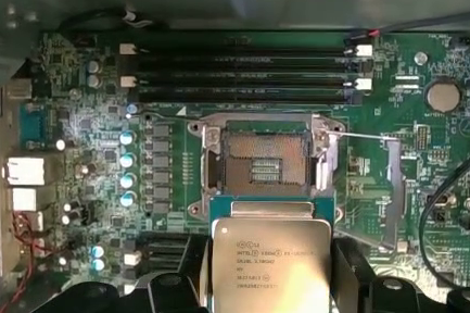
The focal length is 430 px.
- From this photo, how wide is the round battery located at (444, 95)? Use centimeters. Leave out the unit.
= 2.3
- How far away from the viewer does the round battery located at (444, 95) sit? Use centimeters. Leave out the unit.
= 27.5
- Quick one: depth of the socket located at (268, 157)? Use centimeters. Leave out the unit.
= 28.3
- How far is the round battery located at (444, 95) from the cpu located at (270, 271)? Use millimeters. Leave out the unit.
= 195
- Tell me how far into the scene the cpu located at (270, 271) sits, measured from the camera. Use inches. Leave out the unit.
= 5.5
